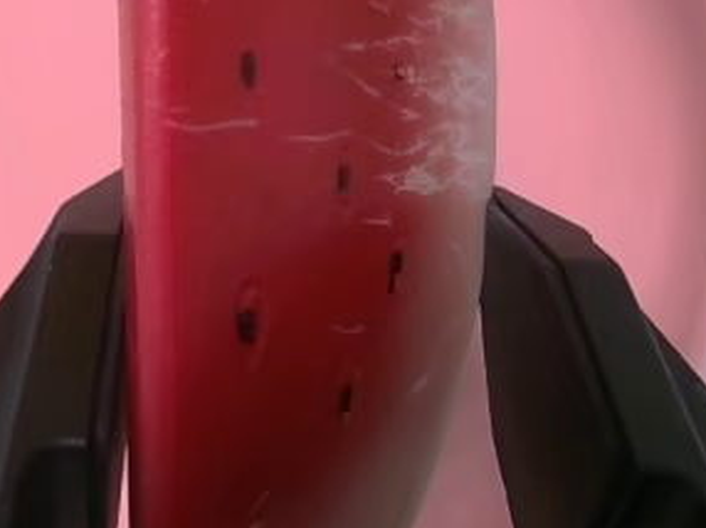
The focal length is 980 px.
Work out how far the point at [428, 67] is from the camera's viewpoint.
Close to 101mm.

Which is the more distant of the point at [383, 136] and the point at [80, 23]?
Probably the point at [80, 23].

If I'm looking through this camera, how far away is the point at [527, 154]?
Around 155mm.

